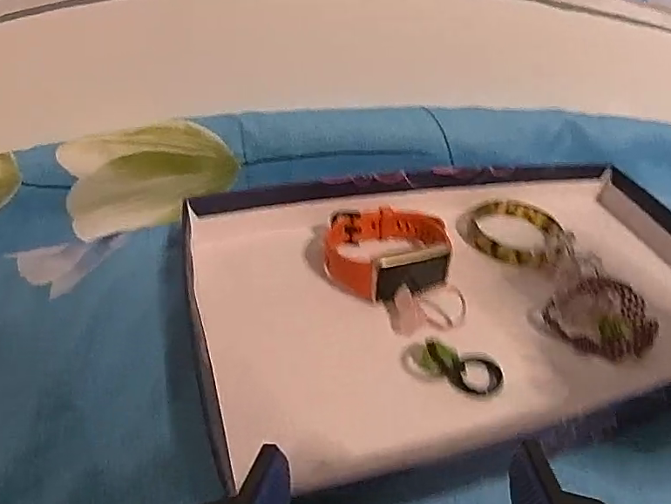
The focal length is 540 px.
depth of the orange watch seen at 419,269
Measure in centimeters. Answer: 25.6cm.
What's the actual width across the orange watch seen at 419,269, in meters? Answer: 0.061m.
